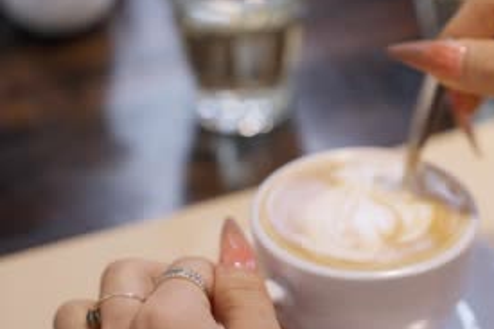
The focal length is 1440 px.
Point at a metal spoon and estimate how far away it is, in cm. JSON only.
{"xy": [423, 128], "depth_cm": 65.6}
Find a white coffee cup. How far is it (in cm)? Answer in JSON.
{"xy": [363, 295], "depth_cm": 57.9}
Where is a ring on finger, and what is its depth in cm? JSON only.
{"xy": [97, 313], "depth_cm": 55.2}
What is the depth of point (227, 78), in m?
0.80
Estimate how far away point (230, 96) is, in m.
0.82
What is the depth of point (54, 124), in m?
0.82
